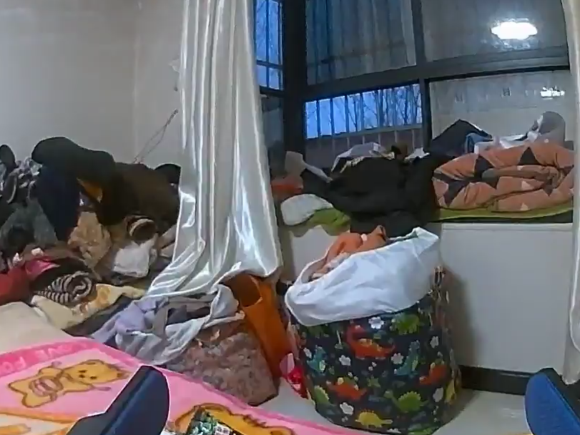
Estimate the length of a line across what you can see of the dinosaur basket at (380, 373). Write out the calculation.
Real span ~ 49.5 cm
Edge pixels: (305, 380), (452, 348)
Span in pixels = sqrt((452 - 305)**2 + (380 - 348)**2) = 150 px
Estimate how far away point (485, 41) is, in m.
2.072
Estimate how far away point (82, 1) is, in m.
2.126
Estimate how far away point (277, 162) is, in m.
2.406
